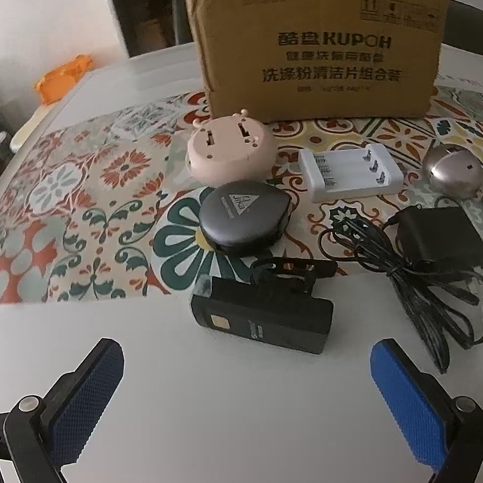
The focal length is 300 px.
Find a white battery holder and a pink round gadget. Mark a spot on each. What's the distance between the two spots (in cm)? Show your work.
White battery holder: pixel (341, 174), depth ≈ 21.6 cm
Pink round gadget: pixel (232, 148), depth ≈ 20.7 cm
Gap across the image ≈ 8.4 cm
Depth gap = 21.6 − 20.7 = 0.9 cm
Straight-line distance = √(gap across the image² + depth gap²) = √(8.4² + 0.9²) = 8.4 cm
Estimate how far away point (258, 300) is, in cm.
14.3
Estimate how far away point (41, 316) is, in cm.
18.3
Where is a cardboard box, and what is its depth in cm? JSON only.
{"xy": [287, 44], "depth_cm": 20.3}
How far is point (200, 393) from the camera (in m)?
0.147
